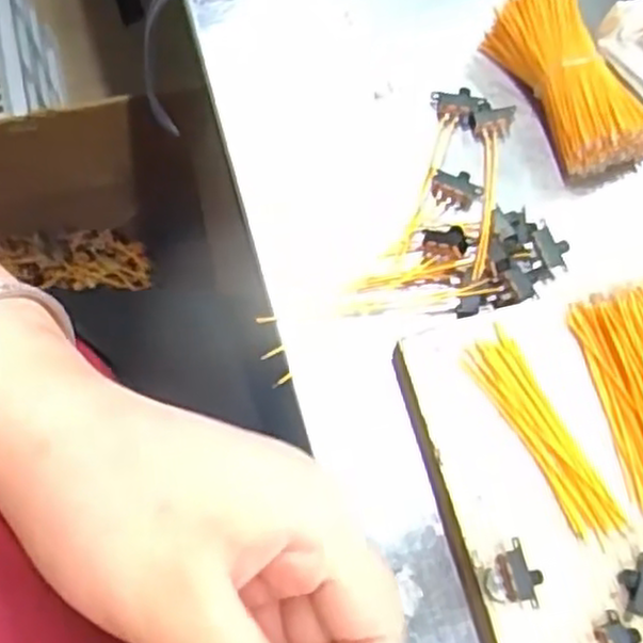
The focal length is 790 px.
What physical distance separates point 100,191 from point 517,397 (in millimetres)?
714

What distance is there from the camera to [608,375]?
283 mm

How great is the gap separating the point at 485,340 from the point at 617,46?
15.2 centimetres

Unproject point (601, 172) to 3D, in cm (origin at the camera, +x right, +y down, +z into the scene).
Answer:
(11.5, -6.1, 33.2)

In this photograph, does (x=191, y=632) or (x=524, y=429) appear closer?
(x=191, y=632)

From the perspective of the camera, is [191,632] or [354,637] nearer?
[191,632]

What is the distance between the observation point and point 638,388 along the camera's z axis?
279 millimetres

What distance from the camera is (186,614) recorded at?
19.0 centimetres

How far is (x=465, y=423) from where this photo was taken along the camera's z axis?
0.279 meters

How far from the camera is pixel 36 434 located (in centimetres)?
20.2

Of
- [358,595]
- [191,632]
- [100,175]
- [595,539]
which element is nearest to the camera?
[191,632]

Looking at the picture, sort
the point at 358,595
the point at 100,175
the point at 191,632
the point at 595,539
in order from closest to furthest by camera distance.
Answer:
the point at 191,632 < the point at 358,595 < the point at 595,539 < the point at 100,175

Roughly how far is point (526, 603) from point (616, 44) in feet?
0.766

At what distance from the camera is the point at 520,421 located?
0.278 m

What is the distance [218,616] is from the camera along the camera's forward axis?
190 mm

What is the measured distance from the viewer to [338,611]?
214mm

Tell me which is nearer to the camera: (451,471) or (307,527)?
(307,527)

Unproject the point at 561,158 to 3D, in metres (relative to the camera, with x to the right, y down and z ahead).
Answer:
(0.097, -0.066, 0.327)

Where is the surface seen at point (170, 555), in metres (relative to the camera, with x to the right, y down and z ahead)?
(-0.037, 0.057, 0.192)

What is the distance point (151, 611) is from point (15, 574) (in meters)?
0.042

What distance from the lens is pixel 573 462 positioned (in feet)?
0.900

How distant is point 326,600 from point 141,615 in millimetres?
51
